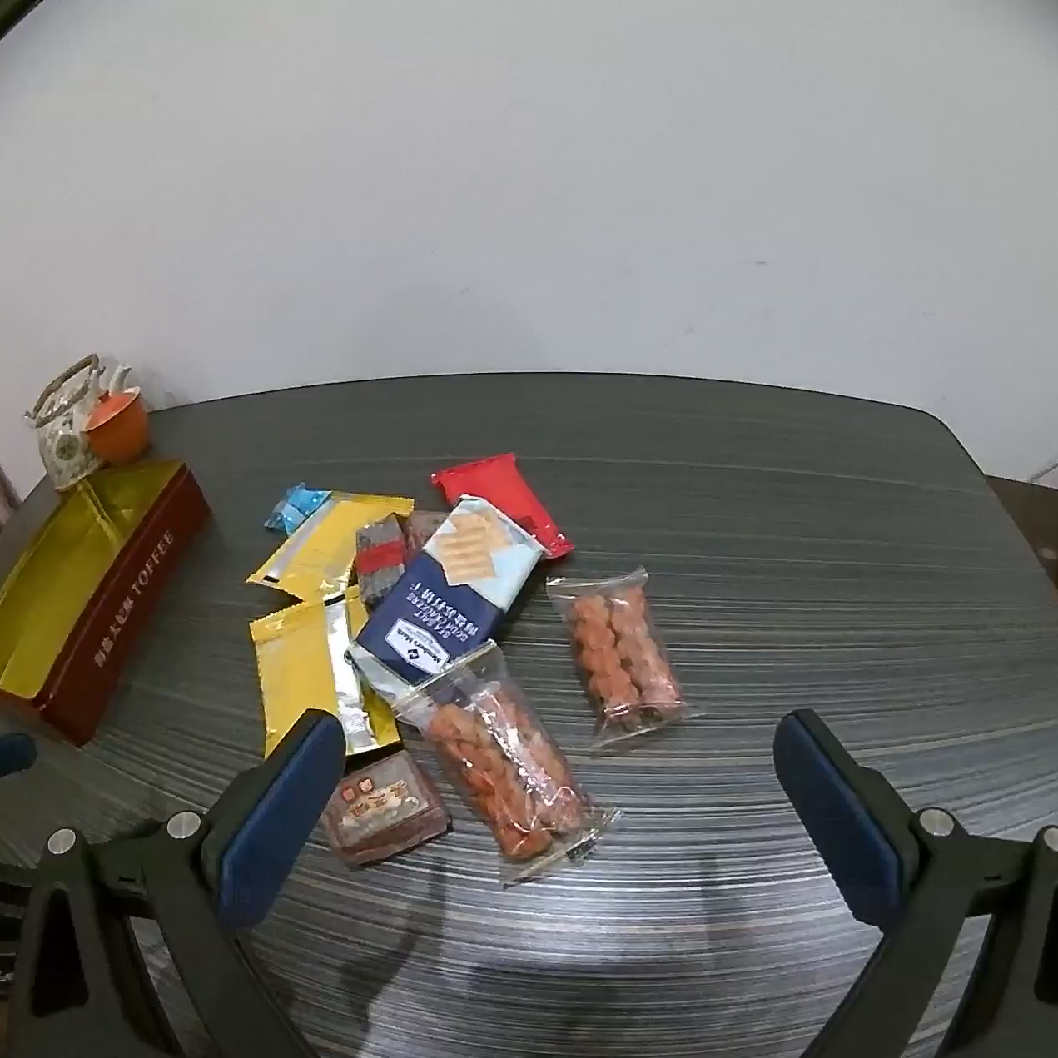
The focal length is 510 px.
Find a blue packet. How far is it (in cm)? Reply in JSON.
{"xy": [452, 595], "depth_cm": 24.9}
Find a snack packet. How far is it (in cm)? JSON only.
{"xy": [499, 753], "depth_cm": 20.3}
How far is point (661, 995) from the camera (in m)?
0.148
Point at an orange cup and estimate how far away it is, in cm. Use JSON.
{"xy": [128, 444], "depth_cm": 42.8}
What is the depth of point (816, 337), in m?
0.434
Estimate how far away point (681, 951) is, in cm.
16.1
